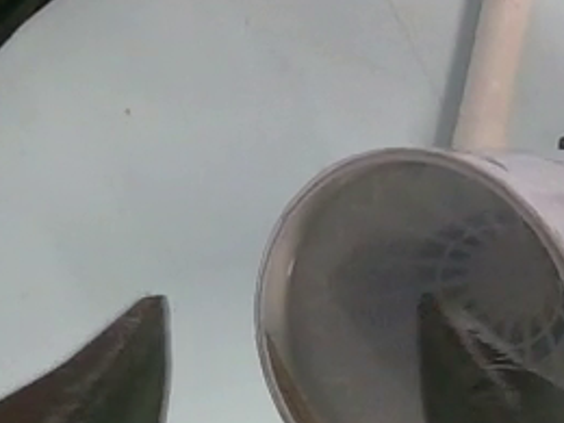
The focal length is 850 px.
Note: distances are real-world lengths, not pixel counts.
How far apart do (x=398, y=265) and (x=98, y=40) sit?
0.267m

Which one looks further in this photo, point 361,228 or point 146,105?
point 146,105

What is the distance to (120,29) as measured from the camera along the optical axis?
39.8 cm

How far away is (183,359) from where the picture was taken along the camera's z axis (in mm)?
390

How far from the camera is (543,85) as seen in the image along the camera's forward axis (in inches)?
18.94

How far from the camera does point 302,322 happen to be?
16.6cm

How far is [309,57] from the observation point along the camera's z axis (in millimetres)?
432

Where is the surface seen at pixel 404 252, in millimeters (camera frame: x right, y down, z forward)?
(24, 8, 165)

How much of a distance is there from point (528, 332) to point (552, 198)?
1.06 inches

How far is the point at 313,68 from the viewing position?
1.417 feet

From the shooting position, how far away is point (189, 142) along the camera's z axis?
0.403 meters

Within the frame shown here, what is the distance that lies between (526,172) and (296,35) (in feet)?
0.963

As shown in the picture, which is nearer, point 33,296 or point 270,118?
point 33,296

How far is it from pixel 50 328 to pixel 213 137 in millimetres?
116

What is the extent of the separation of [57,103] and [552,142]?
27.2 centimetres

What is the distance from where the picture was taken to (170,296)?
0.391 m

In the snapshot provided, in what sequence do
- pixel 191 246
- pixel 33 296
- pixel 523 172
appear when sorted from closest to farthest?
pixel 523 172
pixel 33 296
pixel 191 246

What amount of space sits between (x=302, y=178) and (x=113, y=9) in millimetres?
121

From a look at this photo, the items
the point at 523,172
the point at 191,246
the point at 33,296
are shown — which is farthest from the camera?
the point at 191,246

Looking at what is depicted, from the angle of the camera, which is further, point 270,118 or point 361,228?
point 270,118

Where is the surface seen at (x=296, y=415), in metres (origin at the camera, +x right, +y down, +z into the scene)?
(0.003, 0.039, 0.161)

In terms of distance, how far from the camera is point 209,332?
0.396 metres

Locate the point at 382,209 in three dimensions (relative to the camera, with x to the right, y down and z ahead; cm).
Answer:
(1.9, 0.0, 16.2)
